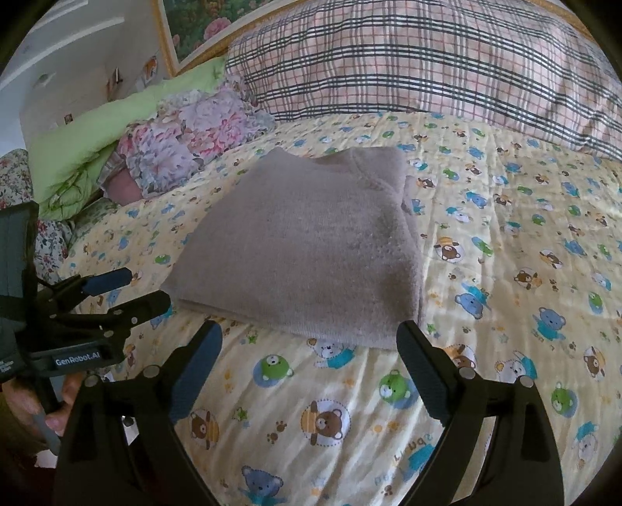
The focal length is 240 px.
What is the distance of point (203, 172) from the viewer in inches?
20.98

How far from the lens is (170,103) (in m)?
0.472

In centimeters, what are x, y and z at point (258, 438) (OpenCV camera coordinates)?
(-3.1, 11.2, 11.6)

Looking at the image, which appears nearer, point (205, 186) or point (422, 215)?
point (422, 215)

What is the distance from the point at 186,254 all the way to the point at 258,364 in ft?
0.418

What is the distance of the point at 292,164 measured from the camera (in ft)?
0.918

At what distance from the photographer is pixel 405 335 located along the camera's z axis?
0.096m

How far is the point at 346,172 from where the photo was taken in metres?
0.233

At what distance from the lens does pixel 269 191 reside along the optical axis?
23.2cm

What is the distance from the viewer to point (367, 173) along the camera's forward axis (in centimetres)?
22.4

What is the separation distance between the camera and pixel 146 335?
0.637 feet

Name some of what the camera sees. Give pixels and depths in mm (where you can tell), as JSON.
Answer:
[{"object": "grey fleecy garment", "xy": [311, 241], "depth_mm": 180}, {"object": "yellow bear-print bedspread", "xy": [505, 272], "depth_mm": 170}, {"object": "floral cloth", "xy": [186, 140], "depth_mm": 507}, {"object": "plaid pillow", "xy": [447, 65]}, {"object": "green quilt", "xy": [97, 132]}]

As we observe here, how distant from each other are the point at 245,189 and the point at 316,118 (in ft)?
1.400

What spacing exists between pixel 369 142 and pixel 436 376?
422mm

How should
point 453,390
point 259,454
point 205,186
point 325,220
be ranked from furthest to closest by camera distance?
point 205,186 → point 325,220 → point 259,454 → point 453,390

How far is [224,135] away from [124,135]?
28.3 cm

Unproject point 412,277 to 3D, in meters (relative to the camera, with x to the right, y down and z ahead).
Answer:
(0.066, 0.013, 0.142)

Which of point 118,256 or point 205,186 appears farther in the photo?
point 205,186
